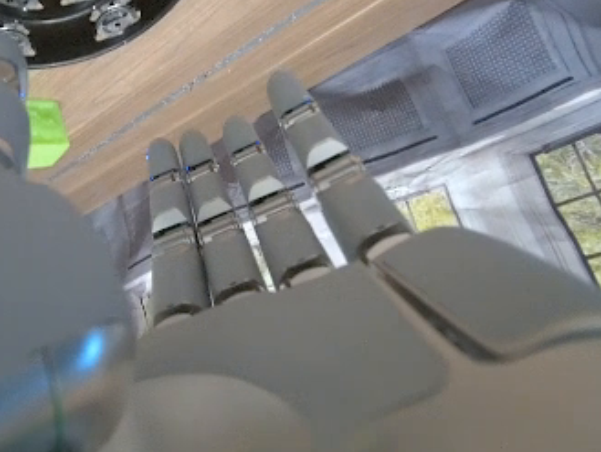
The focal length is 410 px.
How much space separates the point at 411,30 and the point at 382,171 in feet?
0.712

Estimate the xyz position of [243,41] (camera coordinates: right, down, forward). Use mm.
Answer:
(-70, -207, 487)

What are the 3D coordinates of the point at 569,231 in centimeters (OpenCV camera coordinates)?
(34.6, 0.4, 68.2)

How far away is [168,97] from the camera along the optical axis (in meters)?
0.528

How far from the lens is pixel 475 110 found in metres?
0.711

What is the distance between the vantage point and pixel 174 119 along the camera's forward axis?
61.0cm

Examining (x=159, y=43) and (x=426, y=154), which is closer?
(x=159, y=43)

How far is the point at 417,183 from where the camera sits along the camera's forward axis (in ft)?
2.287

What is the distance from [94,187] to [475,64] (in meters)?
0.678

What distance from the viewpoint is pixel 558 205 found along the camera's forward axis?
68.7cm

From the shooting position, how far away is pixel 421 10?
65.9cm

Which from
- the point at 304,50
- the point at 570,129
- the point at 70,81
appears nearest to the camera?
the point at 70,81

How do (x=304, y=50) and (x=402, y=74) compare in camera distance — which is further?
(x=402, y=74)

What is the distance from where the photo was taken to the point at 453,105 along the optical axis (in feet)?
2.348

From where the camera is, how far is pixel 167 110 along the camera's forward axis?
56.6cm

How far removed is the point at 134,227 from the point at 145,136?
30.7 centimetres

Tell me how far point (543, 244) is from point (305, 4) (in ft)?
1.477

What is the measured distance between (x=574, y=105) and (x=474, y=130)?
116 millimetres

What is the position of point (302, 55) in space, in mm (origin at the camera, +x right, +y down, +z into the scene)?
(-1, -231, 613)

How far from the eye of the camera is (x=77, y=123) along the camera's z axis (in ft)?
1.542

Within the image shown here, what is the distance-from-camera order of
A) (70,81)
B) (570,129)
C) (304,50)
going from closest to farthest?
(70,81) → (304,50) → (570,129)

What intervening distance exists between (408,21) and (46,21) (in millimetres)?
568
